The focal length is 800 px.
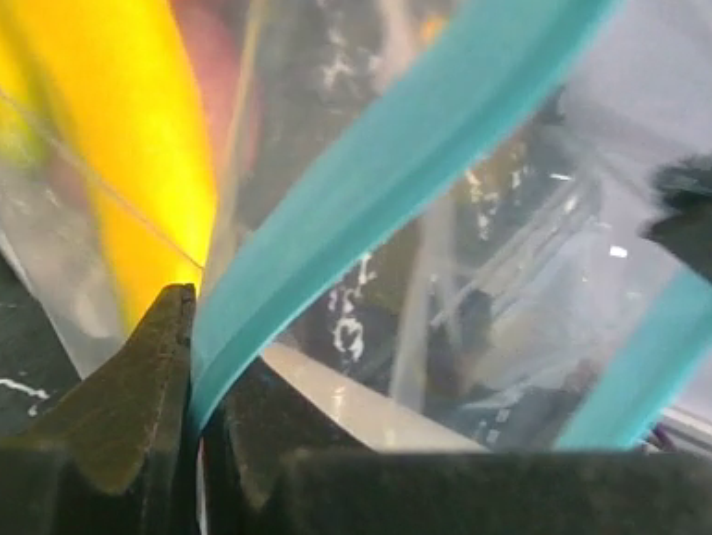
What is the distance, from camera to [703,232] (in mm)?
135

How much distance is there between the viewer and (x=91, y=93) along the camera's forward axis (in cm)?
18.2

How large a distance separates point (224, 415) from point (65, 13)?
0.127 metres

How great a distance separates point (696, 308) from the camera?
159mm

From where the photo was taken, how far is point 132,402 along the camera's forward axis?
8.7 centimetres

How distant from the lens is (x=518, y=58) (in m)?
0.087

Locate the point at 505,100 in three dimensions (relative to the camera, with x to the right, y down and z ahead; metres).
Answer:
(0.016, -0.018, 0.089)

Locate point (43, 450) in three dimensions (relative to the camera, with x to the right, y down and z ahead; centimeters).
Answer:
(-1.3, 0.8, 3.3)

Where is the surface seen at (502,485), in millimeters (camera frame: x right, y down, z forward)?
(6, 9, 35)

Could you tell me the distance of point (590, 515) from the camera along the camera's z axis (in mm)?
35

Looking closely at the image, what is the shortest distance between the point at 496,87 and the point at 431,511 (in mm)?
63

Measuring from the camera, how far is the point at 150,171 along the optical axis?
192mm

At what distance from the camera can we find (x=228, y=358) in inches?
3.92

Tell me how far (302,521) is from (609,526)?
12mm

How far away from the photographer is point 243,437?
7.9 cm
